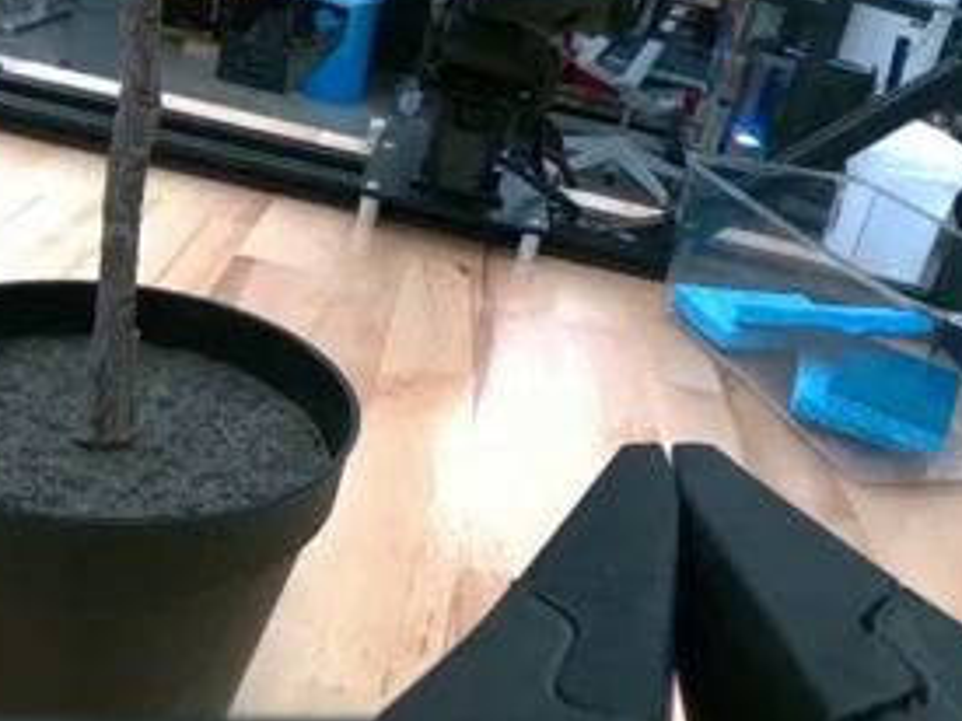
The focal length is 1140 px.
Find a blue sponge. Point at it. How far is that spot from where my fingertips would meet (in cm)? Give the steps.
Where the fingertips would meet: at (677, 507), depth ≈ 11.0 cm
Blue sponge: at (879, 397), depth ≈ 60.4 cm
Ahead = object depth − fingertip depth = 60.4 − 11.0 = 49.4 cm
Right of the fingertips ≈ 15.4 cm
Down from the fingertips ≈ 2.8 cm
Straight-line distance = √(ahead² + right² + down²) = √(49.4² + 15.4² + 2.8²) = 51.8 cm
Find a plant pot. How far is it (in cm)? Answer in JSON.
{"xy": [61, 614], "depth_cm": 23.5}
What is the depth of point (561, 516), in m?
0.467
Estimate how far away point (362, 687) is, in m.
0.344
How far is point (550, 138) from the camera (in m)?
0.795
